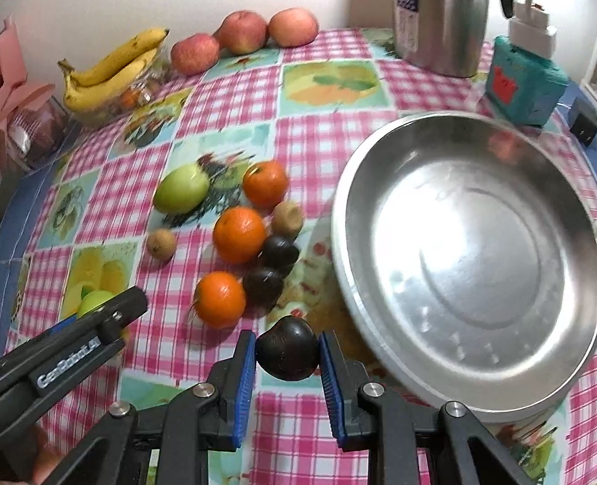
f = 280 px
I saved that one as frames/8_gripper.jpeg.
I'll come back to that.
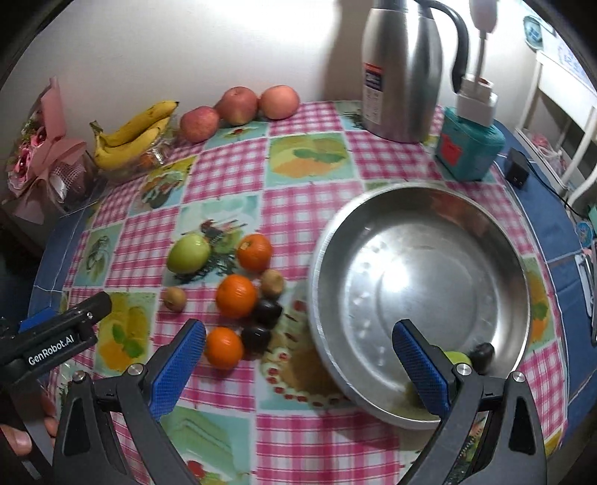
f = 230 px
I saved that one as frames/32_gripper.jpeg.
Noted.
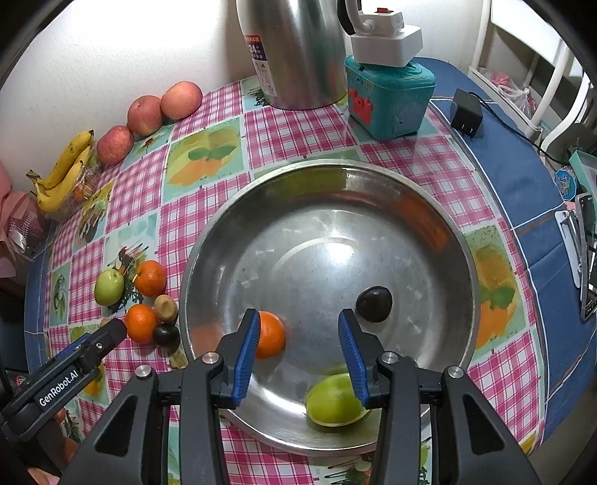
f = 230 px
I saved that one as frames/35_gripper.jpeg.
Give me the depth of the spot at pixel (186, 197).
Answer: 24.3 cm.
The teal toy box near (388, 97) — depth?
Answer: 16.3 cm.
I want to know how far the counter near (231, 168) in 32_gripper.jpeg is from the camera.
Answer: 31.1 cm.
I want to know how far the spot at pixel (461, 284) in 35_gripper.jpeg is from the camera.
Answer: 14.4 cm.
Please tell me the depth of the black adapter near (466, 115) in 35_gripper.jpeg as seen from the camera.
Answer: 19.0 cm.
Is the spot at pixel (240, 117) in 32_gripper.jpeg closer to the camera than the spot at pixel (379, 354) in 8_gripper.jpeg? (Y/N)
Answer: N.
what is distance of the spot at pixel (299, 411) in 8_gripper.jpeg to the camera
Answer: 15.2 cm.
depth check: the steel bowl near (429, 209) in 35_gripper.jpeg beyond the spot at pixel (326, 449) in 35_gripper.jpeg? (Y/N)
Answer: Y.
